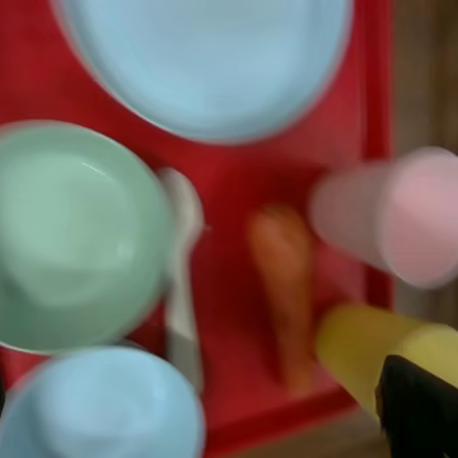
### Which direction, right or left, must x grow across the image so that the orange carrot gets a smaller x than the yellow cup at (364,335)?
Right.

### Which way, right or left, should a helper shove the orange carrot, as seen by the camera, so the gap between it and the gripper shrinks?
Left.

